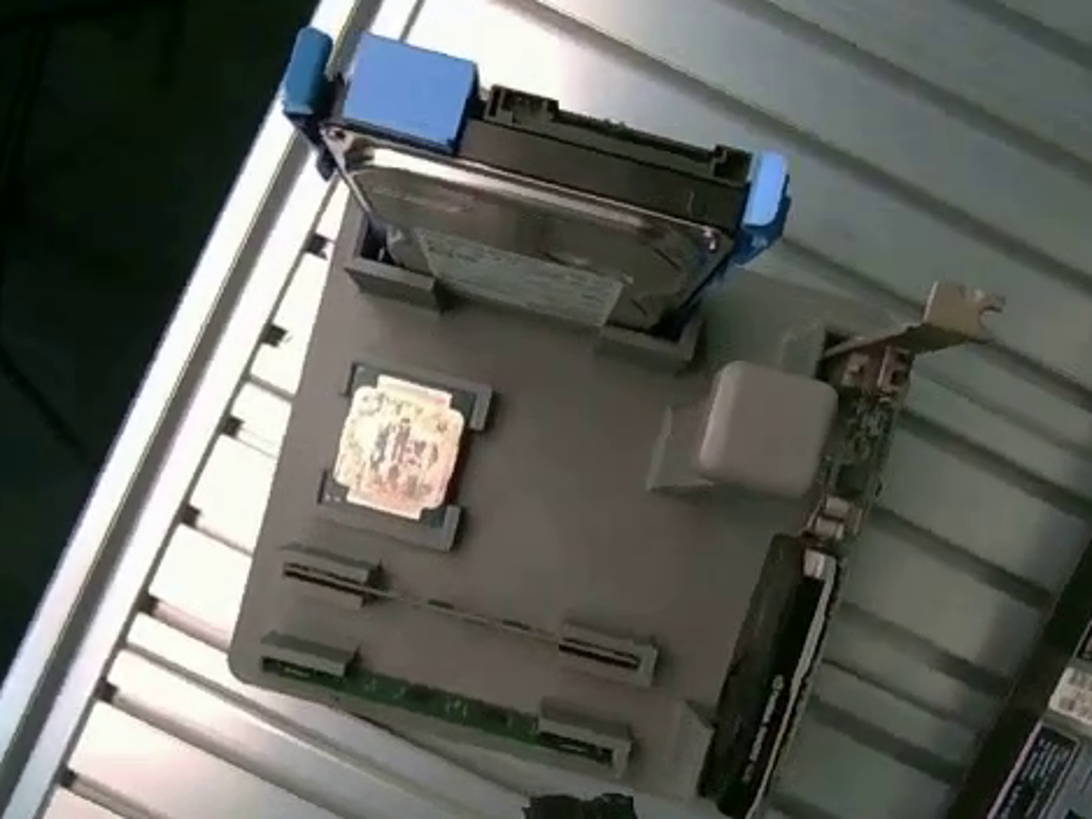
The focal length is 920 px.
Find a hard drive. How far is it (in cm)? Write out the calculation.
Position in the image: (539, 208)
Edge pixels: (301, 129), (739, 263)
Size in pixels = √((739 - 301)² + (263 - 129)²) = 458 px
Real size ≈ 11.1 cm
Depth = focal length · real size / size in pixels = 920 · 11.1 / 458 = 22.3 cm
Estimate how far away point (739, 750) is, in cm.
29.4
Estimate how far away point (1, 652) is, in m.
1.192
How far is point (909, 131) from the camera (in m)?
0.359
